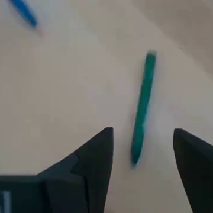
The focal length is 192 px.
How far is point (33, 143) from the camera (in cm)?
14.2
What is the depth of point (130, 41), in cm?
16.4
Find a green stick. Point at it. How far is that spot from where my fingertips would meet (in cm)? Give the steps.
Where the fingertips would meet: at (143, 138), depth ≈ 10.9 cm
Green stick: at (140, 106), depth ≈ 14.8 cm
Forward = object depth - fingertip depth = 14.8 - 10.9 = 3.9 cm
Right of the fingertips ≈ 0.2 cm
Down from the fingertips ≈ -1.8 cm
Straight-line distance = √(forward² + right² + down²) = √(3.9² + 0.2² + (-1.8)²) = 4.3 cm
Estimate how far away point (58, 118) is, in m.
0.15
